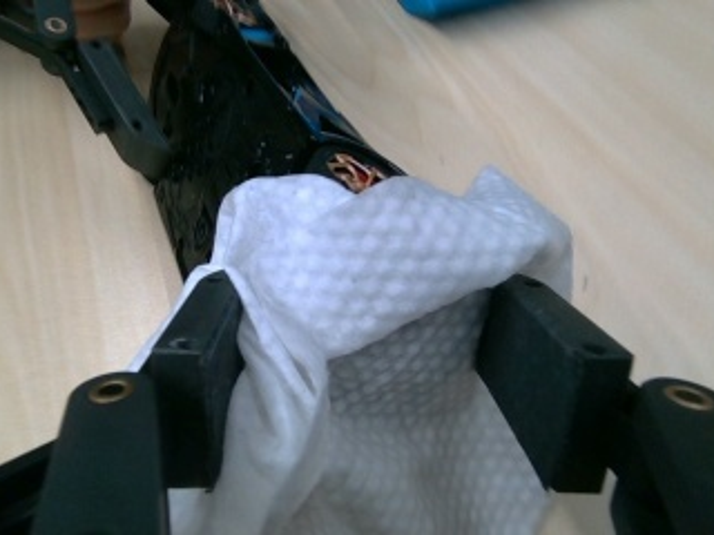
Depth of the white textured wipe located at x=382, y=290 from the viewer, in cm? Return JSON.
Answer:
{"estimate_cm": 8.0}
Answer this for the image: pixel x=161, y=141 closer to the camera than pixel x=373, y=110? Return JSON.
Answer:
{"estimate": true}
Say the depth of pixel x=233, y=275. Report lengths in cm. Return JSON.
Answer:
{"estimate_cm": 8.7}
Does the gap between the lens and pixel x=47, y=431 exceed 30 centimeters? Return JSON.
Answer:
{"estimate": false}
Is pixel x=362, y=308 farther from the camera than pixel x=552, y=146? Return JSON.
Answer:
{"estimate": false}
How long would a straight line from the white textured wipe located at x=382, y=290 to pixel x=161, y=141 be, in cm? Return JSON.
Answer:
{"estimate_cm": 10.4}
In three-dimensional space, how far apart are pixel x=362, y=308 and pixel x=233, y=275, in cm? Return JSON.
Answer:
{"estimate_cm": 2.5}
